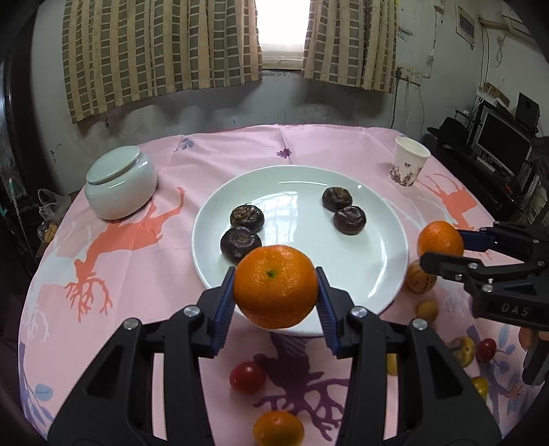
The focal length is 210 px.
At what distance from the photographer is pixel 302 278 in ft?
0.314

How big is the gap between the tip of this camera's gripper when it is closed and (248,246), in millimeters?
91

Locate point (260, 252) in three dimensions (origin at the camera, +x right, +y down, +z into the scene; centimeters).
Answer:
(-0.7, 1.8, 10.5)

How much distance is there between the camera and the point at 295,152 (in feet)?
1.330

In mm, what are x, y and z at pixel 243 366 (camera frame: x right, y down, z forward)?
(-25, 121, 139)

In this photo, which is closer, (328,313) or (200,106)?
(328,313)

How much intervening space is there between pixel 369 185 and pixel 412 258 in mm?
158

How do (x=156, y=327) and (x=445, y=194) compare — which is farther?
(x=445, y=194)

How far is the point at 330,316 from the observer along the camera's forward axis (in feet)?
0.256

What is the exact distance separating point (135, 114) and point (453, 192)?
3.847 feet

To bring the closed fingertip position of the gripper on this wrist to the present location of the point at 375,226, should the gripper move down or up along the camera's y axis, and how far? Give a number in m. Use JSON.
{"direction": "up", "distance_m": 0.022}

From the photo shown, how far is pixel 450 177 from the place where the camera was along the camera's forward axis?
0.368 meters

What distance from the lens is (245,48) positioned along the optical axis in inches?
23.83

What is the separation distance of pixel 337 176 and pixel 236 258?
202 mm

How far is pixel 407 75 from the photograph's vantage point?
2.594 ft

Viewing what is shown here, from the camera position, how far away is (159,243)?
245 mm

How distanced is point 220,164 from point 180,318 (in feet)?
1.101

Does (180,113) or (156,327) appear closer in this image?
(156,327)

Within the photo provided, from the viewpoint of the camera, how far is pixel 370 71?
637mm

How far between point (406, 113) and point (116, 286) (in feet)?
4.581

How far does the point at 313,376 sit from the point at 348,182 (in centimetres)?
26.5

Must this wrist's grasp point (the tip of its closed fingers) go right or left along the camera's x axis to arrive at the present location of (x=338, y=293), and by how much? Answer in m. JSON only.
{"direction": "right", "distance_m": 0.031}

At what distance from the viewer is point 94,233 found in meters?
0.251

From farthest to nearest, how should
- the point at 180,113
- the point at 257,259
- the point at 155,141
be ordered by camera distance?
the point at 180,113 → the point at 155,141 → the point at 257,259

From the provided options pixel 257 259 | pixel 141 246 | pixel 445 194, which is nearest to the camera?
pixel 257 259

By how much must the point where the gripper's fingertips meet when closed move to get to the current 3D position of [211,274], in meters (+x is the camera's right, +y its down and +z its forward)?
(-0.062, 0.022, 0.066)

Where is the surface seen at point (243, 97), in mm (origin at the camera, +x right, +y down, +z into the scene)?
(-137, -527, 817)
